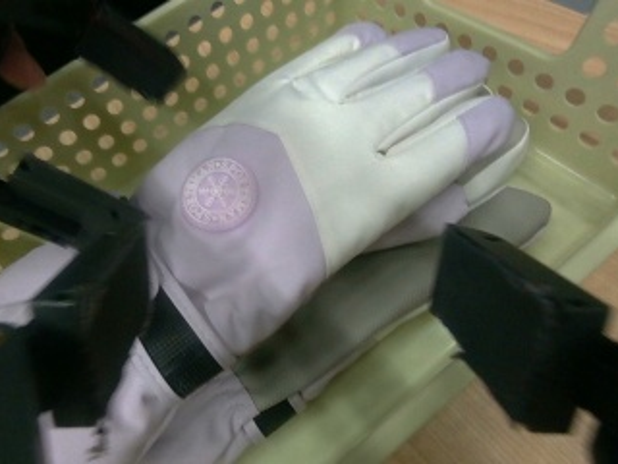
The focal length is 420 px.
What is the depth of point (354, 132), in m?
0.16
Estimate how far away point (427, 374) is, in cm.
17.0
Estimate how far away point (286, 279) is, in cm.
14.3
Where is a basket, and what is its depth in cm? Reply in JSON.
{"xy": [584, 91], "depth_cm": 18.5}
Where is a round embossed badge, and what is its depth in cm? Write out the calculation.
Position in the image: (221, 184)
Endpoints: (219, 159), (219, 231)
Apparent size = 231 - 159 = 72 px
Actual size ~ 2.9 cm
Depth = focal length * actual size / apparent size = 420 * 2.9 / 72 = 16.9 cm
